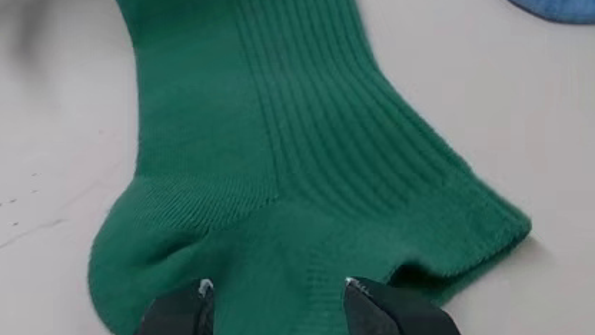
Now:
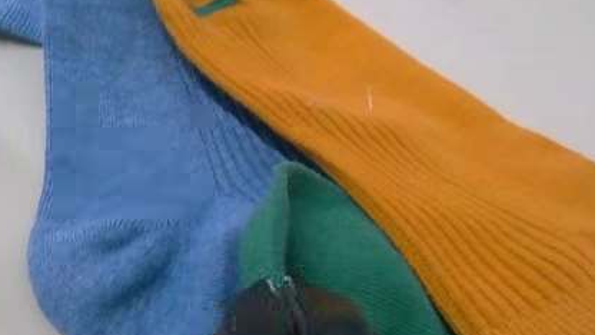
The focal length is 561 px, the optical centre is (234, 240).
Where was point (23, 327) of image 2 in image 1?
[502, 6]
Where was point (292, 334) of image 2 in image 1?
on the gripper
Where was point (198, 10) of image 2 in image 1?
out of view
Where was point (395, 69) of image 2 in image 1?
out of view
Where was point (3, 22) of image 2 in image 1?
out of view
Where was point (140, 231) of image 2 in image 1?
out of view
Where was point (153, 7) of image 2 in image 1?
out of view
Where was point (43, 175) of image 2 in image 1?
out of view
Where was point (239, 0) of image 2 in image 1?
out of view
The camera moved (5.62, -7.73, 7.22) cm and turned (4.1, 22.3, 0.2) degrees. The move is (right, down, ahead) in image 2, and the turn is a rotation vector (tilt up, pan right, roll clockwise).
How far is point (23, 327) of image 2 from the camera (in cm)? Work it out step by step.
Same point in image 1: (502, 6)
Lens distortion: small
With the camera's turn undone = (502, 6) rotated by (-4.1, -22.3, -0.2) degrees = (262, 71)
Parallax in y = 71 - 327 = -256 px
Pixels from centre = 71 - 240 = -169 px
Depth = (focal length * move down - pixels from centre * move ahead) / parallax = (561 * (-7.73) - (-169) * 7.22) / (-256) = (-4336.53 - (-1220.18)) / (-256) = -3116.35 / (-256) = 12.2 cm
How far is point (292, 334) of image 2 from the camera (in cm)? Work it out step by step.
Same point in image 1: it moves with the camera, so can't triangulate
Estimated depth ~ 7.4 cm
